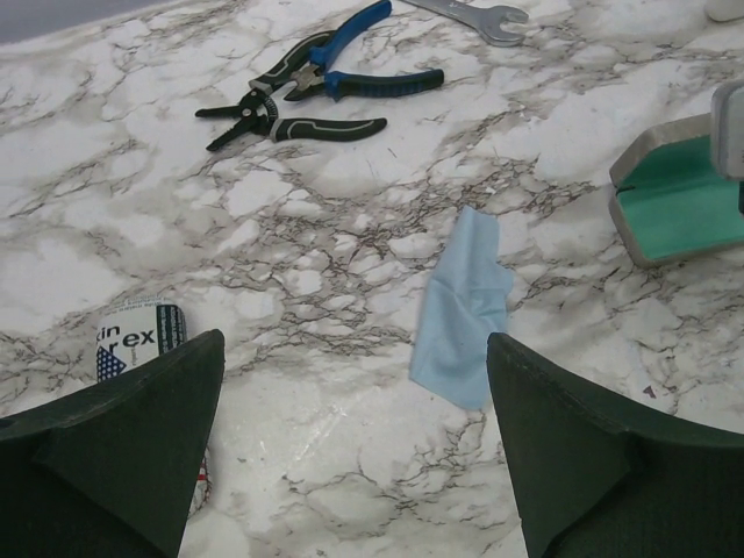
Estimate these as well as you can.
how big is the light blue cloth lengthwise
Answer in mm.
153 millimeters
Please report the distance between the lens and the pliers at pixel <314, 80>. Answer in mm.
416 millimeters
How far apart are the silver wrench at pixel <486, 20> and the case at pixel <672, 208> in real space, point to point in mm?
252 millimeters
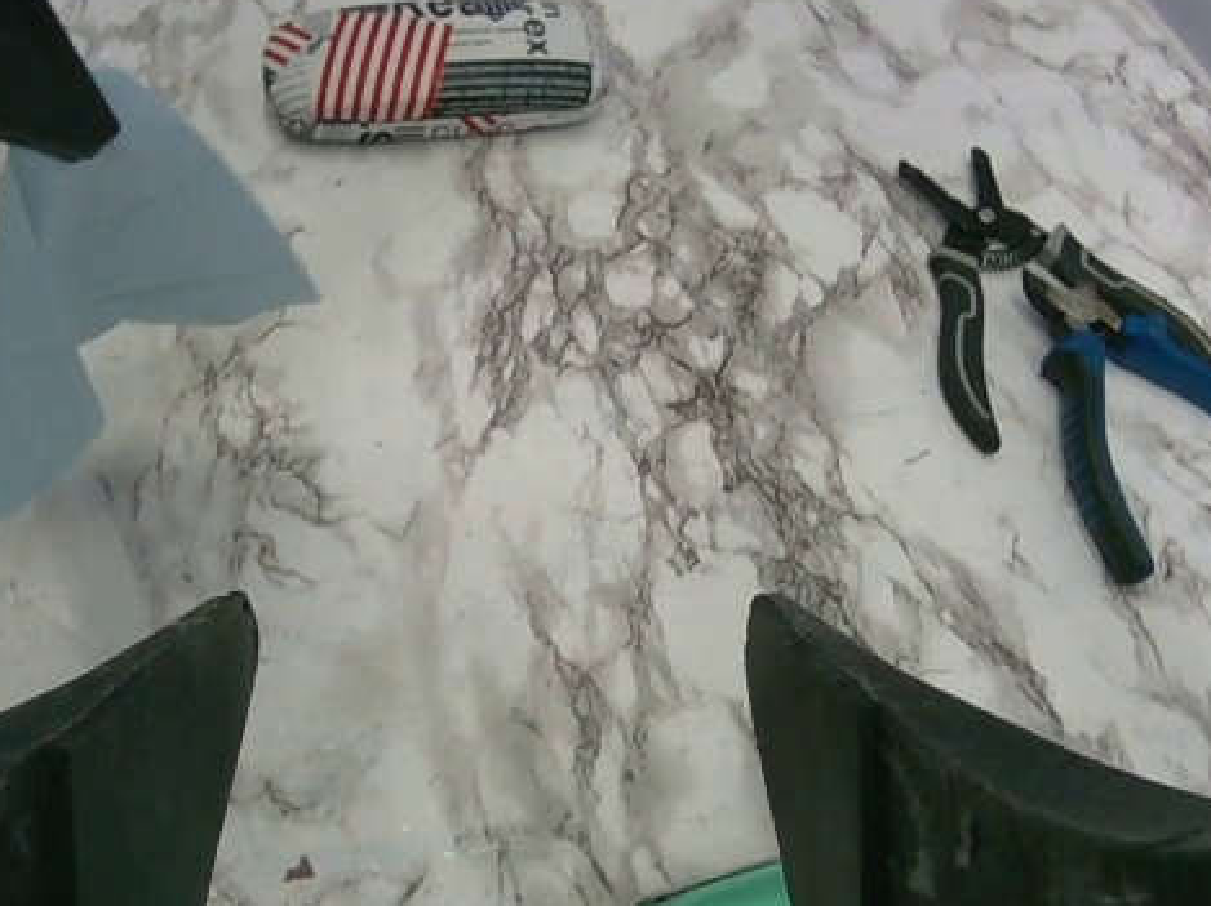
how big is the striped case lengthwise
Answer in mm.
154 millimeters
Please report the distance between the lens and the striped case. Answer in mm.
452 millimeters
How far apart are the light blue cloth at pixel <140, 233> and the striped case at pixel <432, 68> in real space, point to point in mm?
256 millimeters
